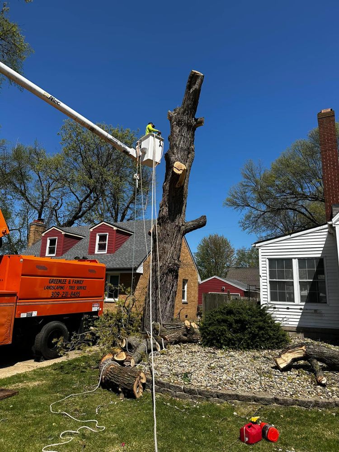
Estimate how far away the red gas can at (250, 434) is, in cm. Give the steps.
Opposite edges: (239, 433), (262, 433)
Physical size ≈ 25.5 cm
Size in the image = 262 - 239 = 23 px
Focal length ≈ 300 px
Depth = focal length * physical size / size in the image = 300 * 25.5 / 23 = 332.6 cm
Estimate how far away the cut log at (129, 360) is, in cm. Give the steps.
Opposite edges: (127, 353), (127, 366)
Physical size ≈ 25.7 cm
Size in the image = 366 - 353 = 13 px
Depth = focal length * physical size / size in the image = 300 * 25.7 / 13 = 593.1 cm
